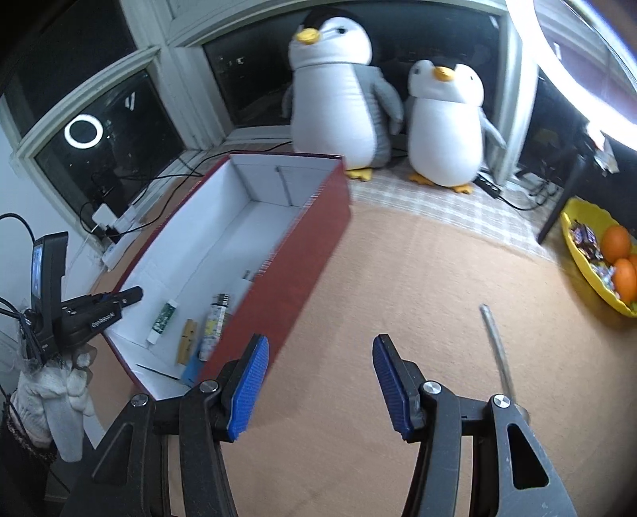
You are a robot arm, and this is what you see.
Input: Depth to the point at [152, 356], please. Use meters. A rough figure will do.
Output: 0.27 meters.
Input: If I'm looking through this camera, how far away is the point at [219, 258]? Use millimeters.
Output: 346 millimeters.
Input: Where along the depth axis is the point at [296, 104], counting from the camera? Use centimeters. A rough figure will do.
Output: 34 centimeters.
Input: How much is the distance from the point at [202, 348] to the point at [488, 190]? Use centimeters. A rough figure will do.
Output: 48 centimeters.
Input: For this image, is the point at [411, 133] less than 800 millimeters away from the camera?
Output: Yes.
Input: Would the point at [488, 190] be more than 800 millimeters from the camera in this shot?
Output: No.
